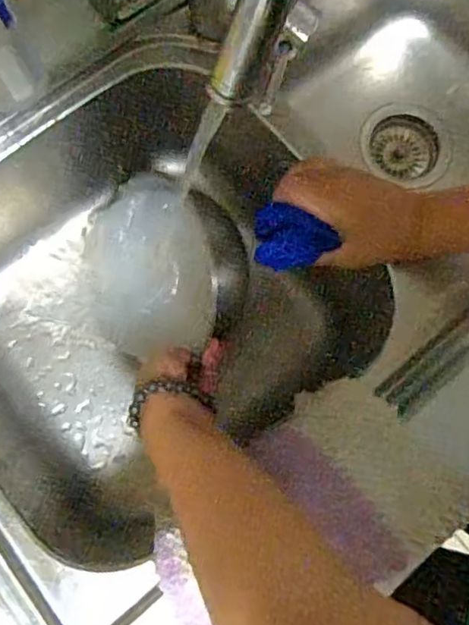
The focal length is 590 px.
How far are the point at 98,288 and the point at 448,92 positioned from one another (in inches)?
19.07

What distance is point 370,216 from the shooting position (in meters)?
0.455

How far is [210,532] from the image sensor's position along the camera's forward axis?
0.348m

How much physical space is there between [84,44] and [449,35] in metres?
0.442

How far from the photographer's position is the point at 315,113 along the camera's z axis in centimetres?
75.3

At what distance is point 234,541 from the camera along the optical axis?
338 mm

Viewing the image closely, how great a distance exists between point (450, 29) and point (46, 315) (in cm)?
58.0

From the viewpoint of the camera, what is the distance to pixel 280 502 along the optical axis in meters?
0.363

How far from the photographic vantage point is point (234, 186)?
0.556m

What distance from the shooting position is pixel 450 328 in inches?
19.73

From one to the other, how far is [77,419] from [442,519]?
0.374m

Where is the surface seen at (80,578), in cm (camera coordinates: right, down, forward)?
(-11.4, 19.3, 45.6)

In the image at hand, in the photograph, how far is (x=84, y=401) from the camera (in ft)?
2.159

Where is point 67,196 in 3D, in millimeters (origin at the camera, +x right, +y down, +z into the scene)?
(-193, -134, 668)

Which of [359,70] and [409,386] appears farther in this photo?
[359,70]

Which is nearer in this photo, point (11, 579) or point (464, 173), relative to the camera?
point (11, 579)

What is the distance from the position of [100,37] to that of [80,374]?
1.169ft

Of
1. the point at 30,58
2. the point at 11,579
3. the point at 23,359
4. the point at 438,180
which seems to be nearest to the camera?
the point at 11,579

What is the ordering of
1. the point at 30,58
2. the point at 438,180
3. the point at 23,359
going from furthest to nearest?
the point at 438,180 > the point at 23,359 > the point at 30,58

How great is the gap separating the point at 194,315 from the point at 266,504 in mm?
327

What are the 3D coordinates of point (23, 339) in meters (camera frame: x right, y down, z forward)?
(-0.236, 0.029, 0.660)

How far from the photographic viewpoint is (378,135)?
749 mm

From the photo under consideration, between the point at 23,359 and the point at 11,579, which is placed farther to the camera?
the point at 23,359
